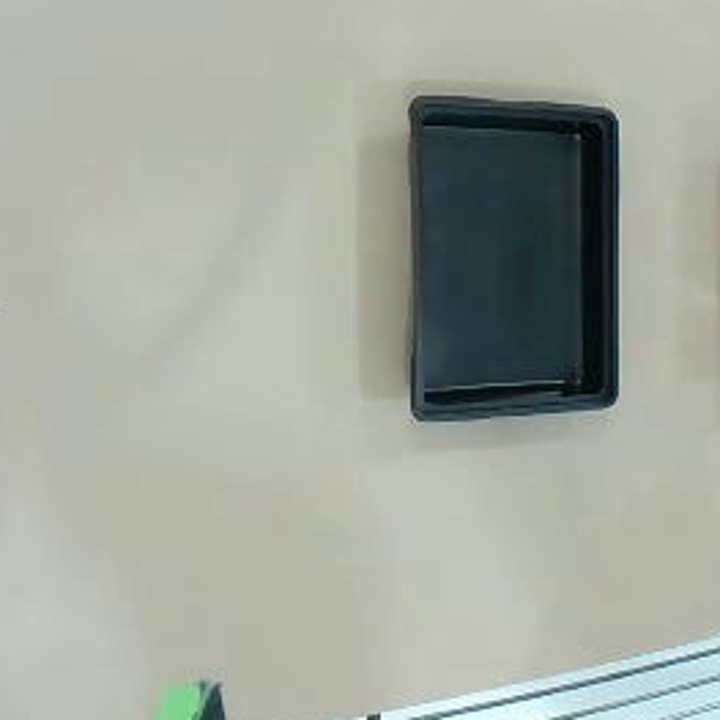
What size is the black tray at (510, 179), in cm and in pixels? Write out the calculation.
Real span ~ 18.7 cm
Edges: (513, 105), (513, 412)
Span in pixels = 412 - 105 = 307 px
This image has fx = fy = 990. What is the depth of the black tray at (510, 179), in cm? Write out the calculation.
Depth = focal length * real span / span in pixels = 990 * 18.7 / 307 = 60.3 cm
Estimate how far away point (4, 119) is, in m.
0.483
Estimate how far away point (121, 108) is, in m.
0.508
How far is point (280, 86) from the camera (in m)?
0.543
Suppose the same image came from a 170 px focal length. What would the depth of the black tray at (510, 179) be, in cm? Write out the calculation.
Depth = focal length * real span / span in pixels = 170 * 18.7 / 307 = 10.4 cm
